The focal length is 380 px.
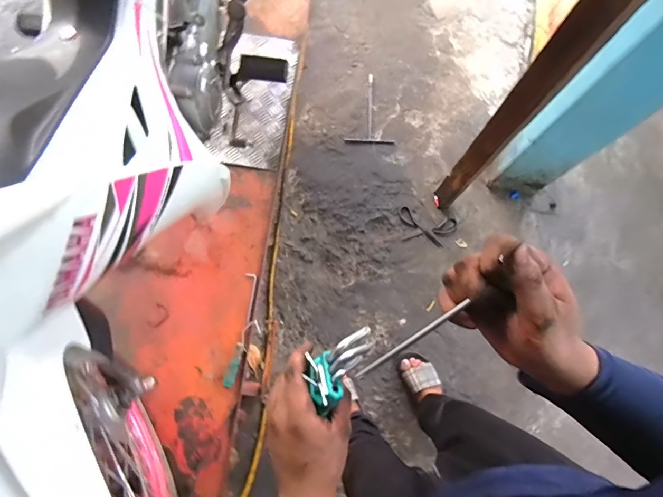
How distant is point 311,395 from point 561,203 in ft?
4.800

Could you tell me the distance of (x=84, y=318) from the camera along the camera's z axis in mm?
462

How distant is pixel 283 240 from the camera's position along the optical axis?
4.589 feet

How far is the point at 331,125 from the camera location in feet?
4.841

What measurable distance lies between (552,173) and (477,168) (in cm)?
42.2

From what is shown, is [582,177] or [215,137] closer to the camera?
[215,137]

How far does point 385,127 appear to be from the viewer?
1.466 metres

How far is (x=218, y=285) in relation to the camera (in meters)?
0.965

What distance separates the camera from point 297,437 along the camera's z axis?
34.0cm

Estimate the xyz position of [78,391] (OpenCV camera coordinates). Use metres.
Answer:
(-0.401, 0.227, 0.587)

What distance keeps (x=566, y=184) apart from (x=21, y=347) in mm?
1675

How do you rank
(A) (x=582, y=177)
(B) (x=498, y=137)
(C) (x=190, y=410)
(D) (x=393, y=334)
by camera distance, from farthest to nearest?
1. (A) (x=582, y=177)
2. (D) (x=393, y=334)
3. (B) (x=498, y=137)
4. (C) (x=190, y=410)

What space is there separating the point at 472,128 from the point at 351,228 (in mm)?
628

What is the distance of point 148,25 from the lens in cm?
57.4

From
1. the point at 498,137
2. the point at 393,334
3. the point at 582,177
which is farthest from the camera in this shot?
the point at 582,177

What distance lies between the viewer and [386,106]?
150.5 centimetres

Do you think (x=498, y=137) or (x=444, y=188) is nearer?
(x=498, y=137)

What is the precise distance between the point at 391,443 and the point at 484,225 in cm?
83.8

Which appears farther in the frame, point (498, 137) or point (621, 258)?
point (621, 258)

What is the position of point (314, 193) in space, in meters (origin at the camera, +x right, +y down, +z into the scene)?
(-0.064, -0.208, 1.440)

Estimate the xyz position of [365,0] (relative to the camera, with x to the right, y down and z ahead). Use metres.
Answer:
(0.145, -1.075, 1.644)

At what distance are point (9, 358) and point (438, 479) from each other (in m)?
0.530

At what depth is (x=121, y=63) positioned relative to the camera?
1.777ft
